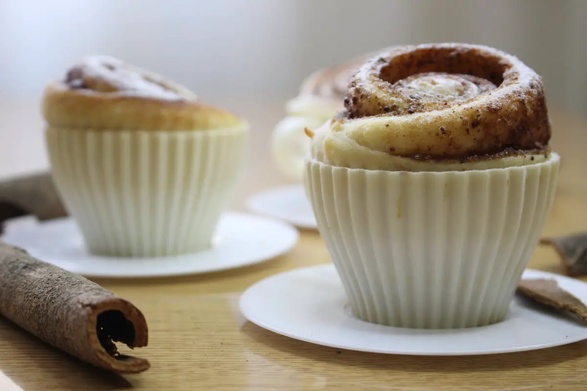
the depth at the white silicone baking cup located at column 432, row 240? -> 35.7 cm
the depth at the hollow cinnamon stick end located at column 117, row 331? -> 34.0 cm
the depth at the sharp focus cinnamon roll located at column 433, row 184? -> 34.9 cm
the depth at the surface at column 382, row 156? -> 35.3 cm
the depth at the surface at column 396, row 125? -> 35.0 cm
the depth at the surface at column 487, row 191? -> 35.1 cm
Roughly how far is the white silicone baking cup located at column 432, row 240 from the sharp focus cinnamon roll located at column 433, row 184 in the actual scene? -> 1.8 cm
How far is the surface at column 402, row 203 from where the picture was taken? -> 35.3 cm
